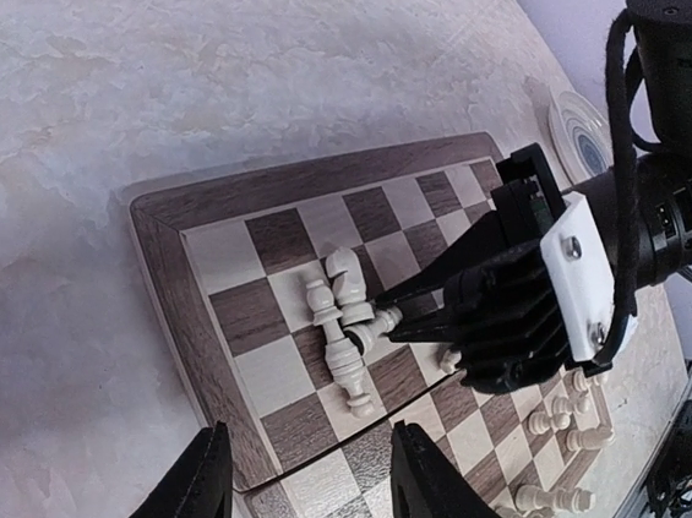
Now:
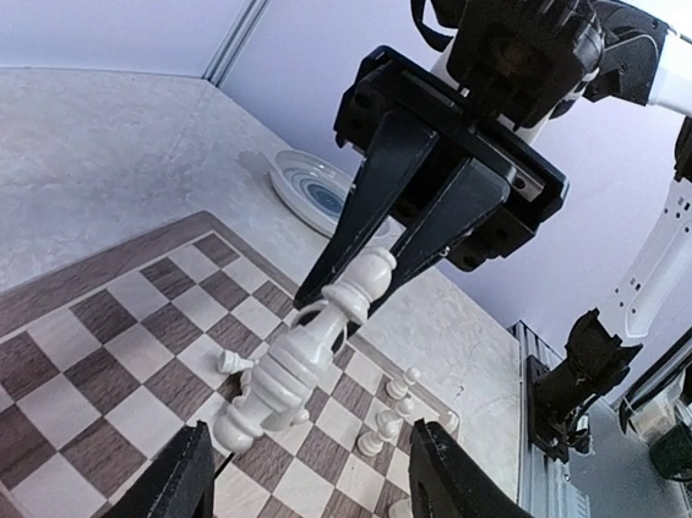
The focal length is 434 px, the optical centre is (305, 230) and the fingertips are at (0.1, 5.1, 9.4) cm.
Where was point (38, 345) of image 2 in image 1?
[304, 226]
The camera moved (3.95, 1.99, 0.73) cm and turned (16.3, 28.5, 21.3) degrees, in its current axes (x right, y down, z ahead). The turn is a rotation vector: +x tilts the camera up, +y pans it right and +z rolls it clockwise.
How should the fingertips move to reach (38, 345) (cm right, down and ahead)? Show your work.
Match in image 1: (304, 226)
Lens distortion: too large to triangulate
Depth by eye ≈ 18.3 cm
Right of the camera ≈ -13.3 cm
Down from the camera ≈ 5.7 cm
Offset = (right, down, depth) - fingertips = (-13.3, 5.7, 18.3) - (0.1, 5.1, 9.4) = (-13.4, 0.6, 8.9) cm
Between the fingers? no
